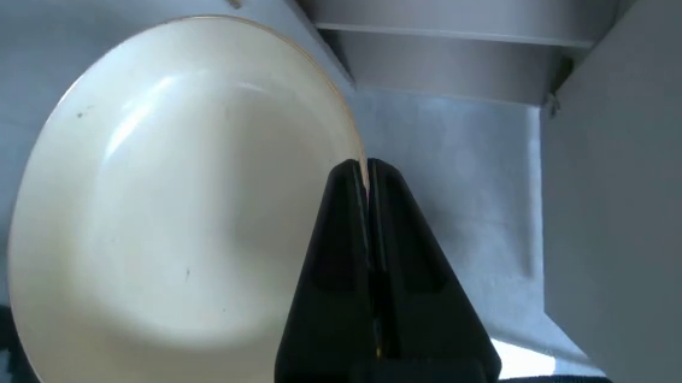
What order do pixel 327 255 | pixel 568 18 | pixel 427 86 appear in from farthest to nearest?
pixel 427 86 > pixel 568 18 > pixel 327 255

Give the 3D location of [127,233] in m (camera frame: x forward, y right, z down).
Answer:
(0.162, -0.089, 0.017)

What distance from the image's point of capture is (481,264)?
34.90 inches

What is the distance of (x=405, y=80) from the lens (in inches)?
31.70

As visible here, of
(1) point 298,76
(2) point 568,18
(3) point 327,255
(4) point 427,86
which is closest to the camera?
(3) point 327,255

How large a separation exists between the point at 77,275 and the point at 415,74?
745 millimetres

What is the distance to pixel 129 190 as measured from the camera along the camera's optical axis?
16.5cm

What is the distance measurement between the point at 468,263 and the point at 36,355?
0.860 meters

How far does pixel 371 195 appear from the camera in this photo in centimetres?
10.4

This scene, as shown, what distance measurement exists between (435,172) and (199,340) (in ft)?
2.689

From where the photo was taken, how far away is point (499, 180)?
87.8 cm

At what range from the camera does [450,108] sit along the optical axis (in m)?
0.909

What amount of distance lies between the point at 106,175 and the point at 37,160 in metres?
0.024

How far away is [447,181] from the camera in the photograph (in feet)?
2.986

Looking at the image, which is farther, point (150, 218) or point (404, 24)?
point (404, 24)

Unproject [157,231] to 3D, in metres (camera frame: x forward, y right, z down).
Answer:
(0.163, -0.077, 0.017)

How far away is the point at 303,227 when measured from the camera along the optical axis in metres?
0.147

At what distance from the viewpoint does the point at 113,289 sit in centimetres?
15.6

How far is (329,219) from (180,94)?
0.342 feet

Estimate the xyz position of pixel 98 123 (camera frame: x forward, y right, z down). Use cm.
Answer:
(15.8, -9.9, -2.8)

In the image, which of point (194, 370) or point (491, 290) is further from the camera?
point (491, 290)

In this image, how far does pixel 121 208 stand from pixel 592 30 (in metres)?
0.546
